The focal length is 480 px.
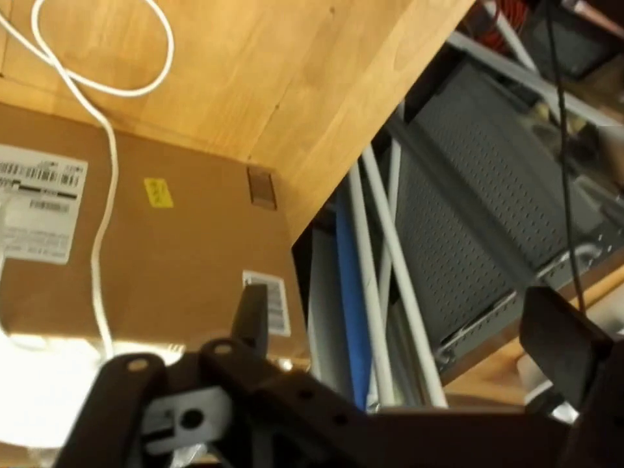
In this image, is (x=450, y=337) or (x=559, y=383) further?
(x=450, y=337)

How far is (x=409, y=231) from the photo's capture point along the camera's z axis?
1.452 metres

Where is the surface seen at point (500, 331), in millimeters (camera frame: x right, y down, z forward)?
(423, 220, 1072)

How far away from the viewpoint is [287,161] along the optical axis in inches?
27.64

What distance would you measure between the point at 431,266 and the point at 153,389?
1285 millimetres

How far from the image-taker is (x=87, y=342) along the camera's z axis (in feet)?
1.314

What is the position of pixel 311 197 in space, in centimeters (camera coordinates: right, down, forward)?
(-0.1, -5.9, 76.1)

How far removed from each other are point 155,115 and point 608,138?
1.932 m

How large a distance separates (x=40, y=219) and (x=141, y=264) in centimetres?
10.5

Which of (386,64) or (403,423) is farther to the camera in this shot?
(386,64)

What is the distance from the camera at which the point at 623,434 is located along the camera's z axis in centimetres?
8.1

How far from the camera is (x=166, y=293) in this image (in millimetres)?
460

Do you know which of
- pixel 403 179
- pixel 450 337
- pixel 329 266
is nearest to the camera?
pixel 450 337

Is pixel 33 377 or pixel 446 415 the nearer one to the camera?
pixel 446 415

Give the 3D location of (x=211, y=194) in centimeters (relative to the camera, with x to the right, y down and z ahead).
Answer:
(-12.7, -5.1, 60.1)

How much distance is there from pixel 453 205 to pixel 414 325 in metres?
0.327

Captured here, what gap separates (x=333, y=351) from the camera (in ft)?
5.224

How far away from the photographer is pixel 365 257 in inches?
47.51

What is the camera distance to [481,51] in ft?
5.025

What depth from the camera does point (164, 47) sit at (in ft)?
1.812

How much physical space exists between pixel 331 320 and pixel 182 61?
1257mm

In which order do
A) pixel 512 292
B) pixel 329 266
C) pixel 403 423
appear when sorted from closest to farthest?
pixel 403 423 → pixel 512 292 → pixel 329 266

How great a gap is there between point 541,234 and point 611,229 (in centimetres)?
14.3
